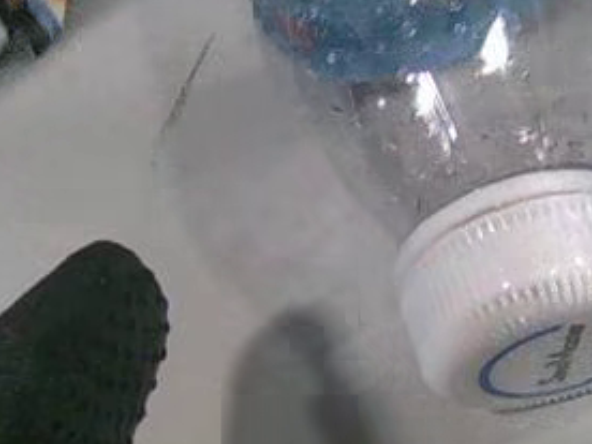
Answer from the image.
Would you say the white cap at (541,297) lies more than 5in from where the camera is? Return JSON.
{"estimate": false}
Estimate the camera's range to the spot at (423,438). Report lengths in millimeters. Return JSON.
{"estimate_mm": 113}
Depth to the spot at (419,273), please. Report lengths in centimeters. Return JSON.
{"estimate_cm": 9.2}
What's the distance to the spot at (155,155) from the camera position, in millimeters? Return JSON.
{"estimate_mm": 168}
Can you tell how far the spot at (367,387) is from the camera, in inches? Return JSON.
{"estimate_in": 4.7}
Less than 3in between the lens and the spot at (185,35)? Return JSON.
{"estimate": false}
